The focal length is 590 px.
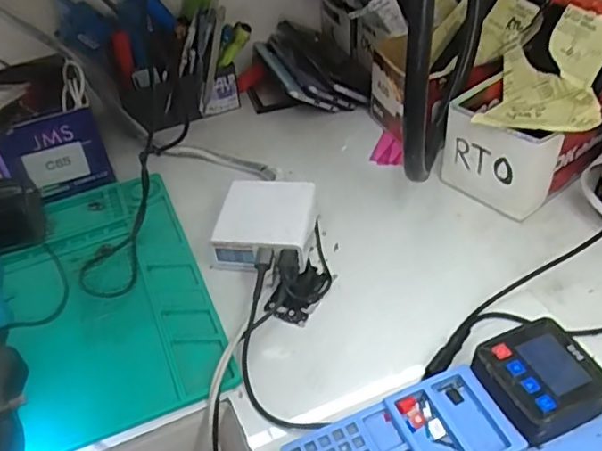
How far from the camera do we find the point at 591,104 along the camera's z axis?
1.704 feet

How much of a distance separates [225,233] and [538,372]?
0.899 feet

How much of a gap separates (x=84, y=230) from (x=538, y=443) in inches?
17.63

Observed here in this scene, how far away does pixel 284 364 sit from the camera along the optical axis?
476 mm

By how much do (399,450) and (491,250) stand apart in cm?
21.5

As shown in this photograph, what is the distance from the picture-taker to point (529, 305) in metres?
0.49

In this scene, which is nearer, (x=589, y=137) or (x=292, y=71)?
(x=589, y=137)

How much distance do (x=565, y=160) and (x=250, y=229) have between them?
0.977 feet

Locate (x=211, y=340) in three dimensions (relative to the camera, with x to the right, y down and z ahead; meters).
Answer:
(-0.074, 0.095, 0.483)

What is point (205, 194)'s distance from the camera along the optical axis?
0.63m

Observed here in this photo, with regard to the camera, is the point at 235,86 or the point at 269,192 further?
the point at 235,86

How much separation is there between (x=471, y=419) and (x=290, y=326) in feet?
0.52

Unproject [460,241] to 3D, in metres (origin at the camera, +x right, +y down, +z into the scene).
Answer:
(0.145, 0.014, 0.543)

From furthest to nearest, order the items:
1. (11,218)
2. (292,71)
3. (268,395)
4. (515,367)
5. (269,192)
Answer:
1. (292,71)
2. (269,192)
3. (268,395)
4. (515,367)
5. (11,218)

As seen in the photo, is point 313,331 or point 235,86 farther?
point 235,86

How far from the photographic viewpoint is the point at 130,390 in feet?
1.49

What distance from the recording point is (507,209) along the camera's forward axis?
0.57 meters

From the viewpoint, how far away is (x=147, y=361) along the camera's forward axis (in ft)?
1.56

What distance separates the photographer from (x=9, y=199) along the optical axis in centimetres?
36.7

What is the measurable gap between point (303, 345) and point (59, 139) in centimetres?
32.6

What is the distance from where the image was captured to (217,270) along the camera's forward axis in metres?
0.55

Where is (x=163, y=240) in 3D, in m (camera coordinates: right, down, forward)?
(-0.134, 0.014, 0.571)

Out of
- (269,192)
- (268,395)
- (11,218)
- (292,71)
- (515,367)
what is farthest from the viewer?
(292,71)
